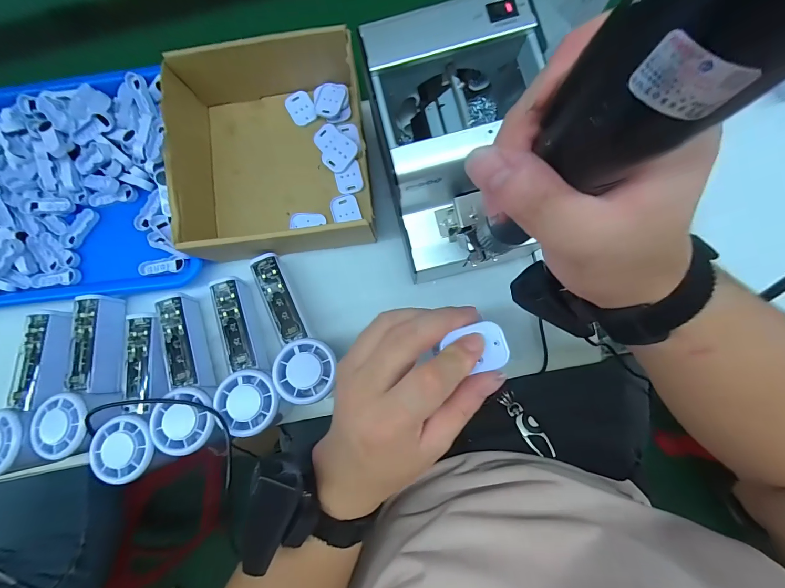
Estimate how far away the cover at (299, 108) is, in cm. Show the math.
Endpoints: (292, 93), (309, 124)
Actual size ≈ 4.0 cm
Size in the image = √((309 - 292)² + (124 - 93)²) = 35 px
Focal length ≈ 340 px
Distance from the camera = focal length · actual size / size in the image = 340 · 4.0 / 35 = 38.9 cm
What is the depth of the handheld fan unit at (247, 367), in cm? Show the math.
Endpoints: (213, 281), (256, 435)
Actual size ≈ 15.6 cm
Size in the image = √((256 - 213)² + (435 - 281)²) = 160 px
Distance from the camera = focal length · actual size / size in the image = 340 · 15.6 / 160 = 33.1 cm
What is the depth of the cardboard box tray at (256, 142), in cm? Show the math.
Endpoints: (253, 37), (281, 254)
Actual size ≈ 23.2 cm
Size in the image = √((281 - 253)² + (254 - 37)²) = 219 px
Distance from the camera = focal length · actual size / size in the image = 340 · 23.2 / 219 = 36.0 cm
